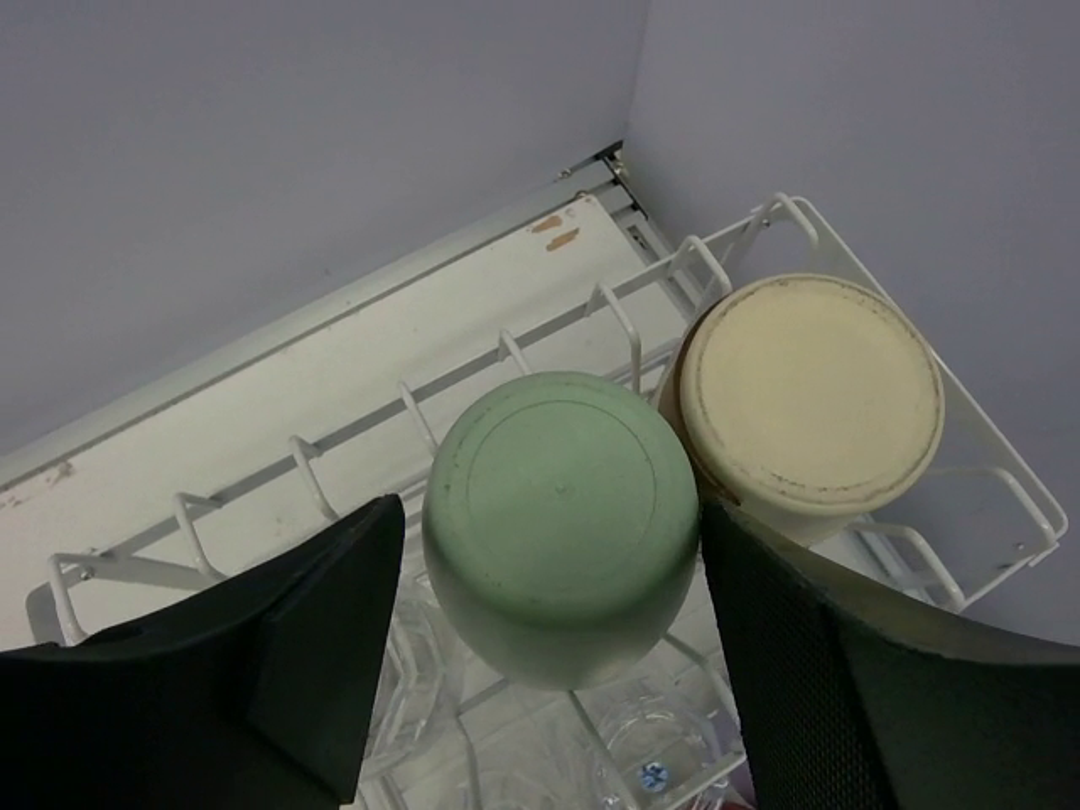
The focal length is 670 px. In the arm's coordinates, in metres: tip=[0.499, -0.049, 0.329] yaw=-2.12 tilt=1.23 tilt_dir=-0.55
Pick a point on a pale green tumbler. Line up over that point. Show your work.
Pale green tumbler: pixel (562, 507)
Spot straight below the gripper: (547, 495)
Gap right in the image ~ 0.004 m
Gap up in the image ~ -0.006 m
Image right, in the arm's axes = (cos(yaw), sin(yaw)) = (cos(-2.12), sin(-2.12)) = (-0.522, -0.853)
Image up, in the arm's axes = (-sin(yaw), cos(yaw)) = (0.853, -0.522)
Move = gap right * image right + gap up * image up = 0.004 * (-0.522, -0.853) + (-0.006) * (0.853, -0.522) = (-0.007, 0.000) m
New position = tip + move = (0.499, -0.049) + (-0.007, 0.000) = (0.492, -0.049) m
Length of the move = sqrt((-0.007)**2 + 0.000**2) = 0.007 m
Lined up already (within 0.02 m)? 0.007 < 0.02, so yes
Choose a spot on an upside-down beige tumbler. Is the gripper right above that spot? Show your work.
Upside-down beige tumbler: pixel (810, 397)
Spot straight below the gripper: (547, 495)
Gap right in the image ~ 0.065 m
Gap up in the image ~ 0.027 m
Image right, in the arm's axes = (cos(yaw), sin(yaw)) = (cos(-2.12), sin(-2.12)) = (-0.522, -0.853)
Image up, in the arm's axes = (-sin(yaw), cos(yaw)) = (0.853, -0.522)
Move = gap right * image right + gap up * image up = 0.065 * (-0.522, -0.853) + 0.027 * (0.853, -0.522) = (-0.011, -0.070) m
New position = tip + move = (0.499, -0.049) + (-0.011, -0.070) = (0.488, -0.119) m
Length of the move = sqrt((-0.011)**2 + (-0.070)**2) = 0.071 m
Lined up (within 0.02 m)? 0.071 >= 0.02, so no
